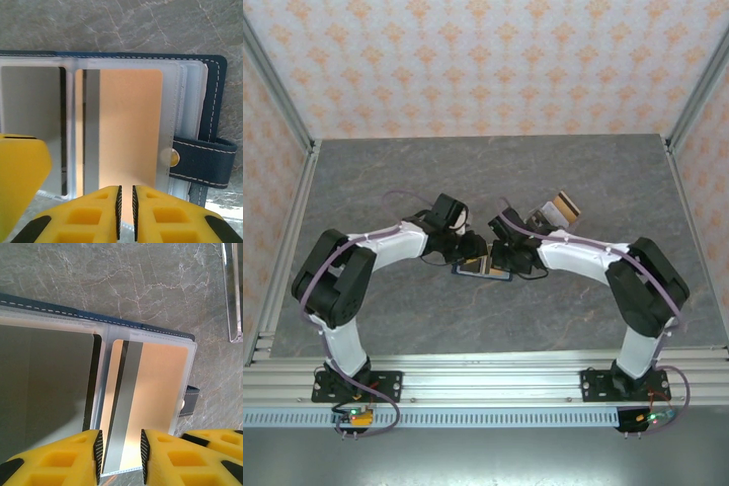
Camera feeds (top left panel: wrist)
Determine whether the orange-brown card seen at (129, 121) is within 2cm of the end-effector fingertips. no
